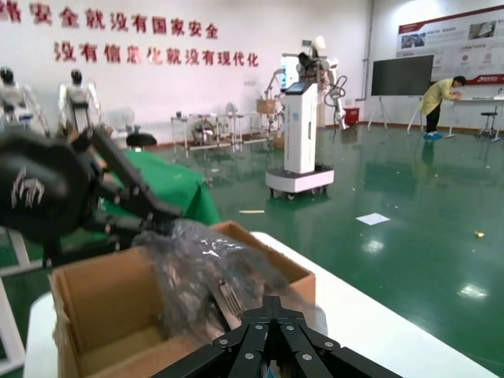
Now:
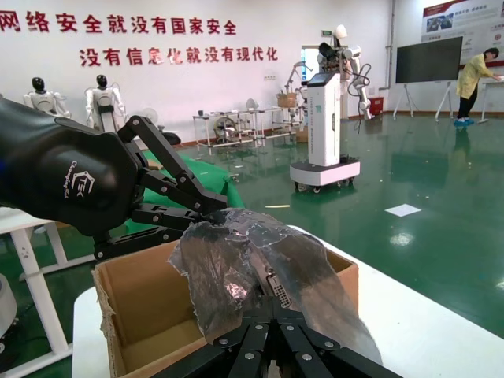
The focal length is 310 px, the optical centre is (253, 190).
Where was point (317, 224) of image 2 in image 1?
[290, 230]
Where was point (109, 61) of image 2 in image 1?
[86, 57]
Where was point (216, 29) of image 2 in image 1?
[198, 31]
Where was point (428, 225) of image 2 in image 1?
[396, 234]
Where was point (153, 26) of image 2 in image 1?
[134, 24]
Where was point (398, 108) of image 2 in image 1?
[372, 119]
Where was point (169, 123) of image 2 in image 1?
[146, 123]
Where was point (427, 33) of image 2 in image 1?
[401, 49]
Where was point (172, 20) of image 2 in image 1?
[153, 19]
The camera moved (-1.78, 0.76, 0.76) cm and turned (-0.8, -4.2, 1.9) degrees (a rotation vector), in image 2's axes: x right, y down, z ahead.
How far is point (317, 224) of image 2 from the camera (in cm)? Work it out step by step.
Match in image 1: (290, 230)
Lens distortion: small
With the camera's turn undone = (290, 230) rotated by (0.8, 4.2, -1.9) degrees = (314, 224)
Disparity in x = 314 - 317 = -3 px, too small to triangulate
Estimated depth ≈ 254.3 cm
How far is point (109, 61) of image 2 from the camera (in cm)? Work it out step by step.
Match in image 1: (86, 57)
Lens distortion: small
With the camera's turn undone = (86, 57) rotated by (0.8, 4.2, -1.9) degrees = (109, 62)
Disparity in y = 62 - 61 = 1 px, too small to triangulate
Estimated depth ≈ 471.1 cm
